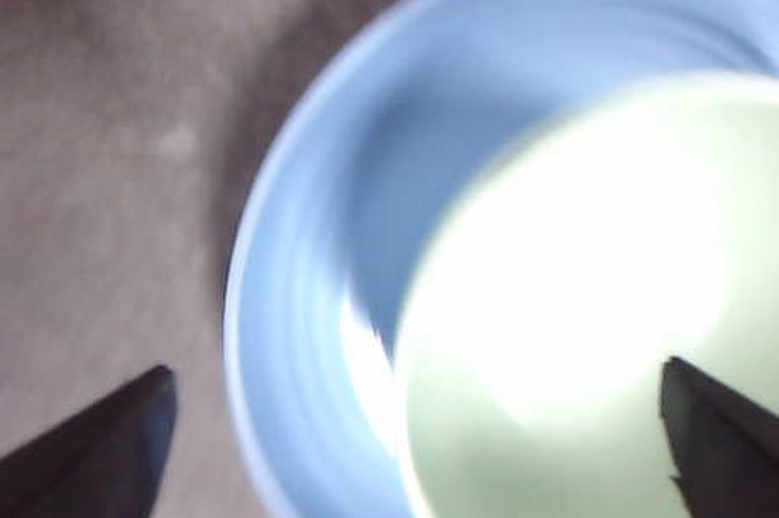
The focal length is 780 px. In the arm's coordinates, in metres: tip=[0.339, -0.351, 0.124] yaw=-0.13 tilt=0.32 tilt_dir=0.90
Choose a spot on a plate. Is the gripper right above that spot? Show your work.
Plate: pixel (359, 179)
Going straight down, the gripper lands at: (370, 276)
Gap right in the picture ≈ -0.003 m
Gap up in the picture ≈ 0.027 m
Picture right, in the arm's axes = (cos(yaw), sin(yaw)) = (cos(-0.13), sin(-0.13)) = (0.992, -0.130)
Picture up, in the arm's axes = (-sin(yaw), cos(yaw)) = (0.130, 0.992)
Move = gap right * picture right + gap up * picture up = -0.003 * (0.992, -0.130) + 0.027 * (0.130, 0.992) = (0.001, 0.027) m
Target = tip + move = (0.339, -0.351) + (0.001, 0.027) = (0.340, -0.324) m
Length of the move = sqrt(0.001^2 + 0.027^2) = 0.027 m
Lined up (within 0.02 m)? 0.027 >= 0.02, so no
